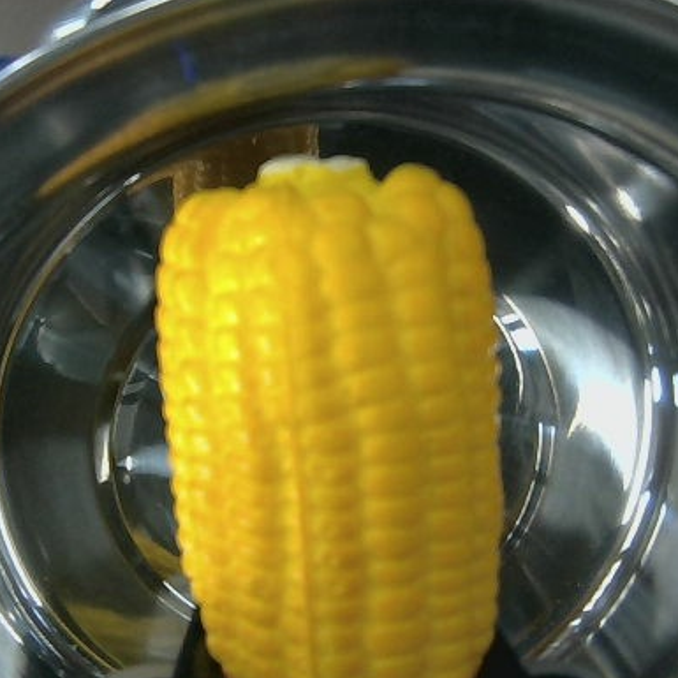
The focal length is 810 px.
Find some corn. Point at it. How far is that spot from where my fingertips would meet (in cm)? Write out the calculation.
Where the fingertips would meet: pixel (331, 624), depth ≈ 16.0 cm
Corn: pixel (324, 312), depth ≈ 11.5 cm
Ahead = object depth - fingertip depth = 11.5 - 16.0 = -4.5 cm
Right of the fingertips ≈ -0.4 cm
Down from the fingertips ≈ -6.1 cm
Total distance = √(ahead² + right² + down²) = √((-4.5)² + (-0.4)² + (-6.1)²) = 7.6 cm
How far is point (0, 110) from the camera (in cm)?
12.2
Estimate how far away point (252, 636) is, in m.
0.123
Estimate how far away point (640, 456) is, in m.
0.237
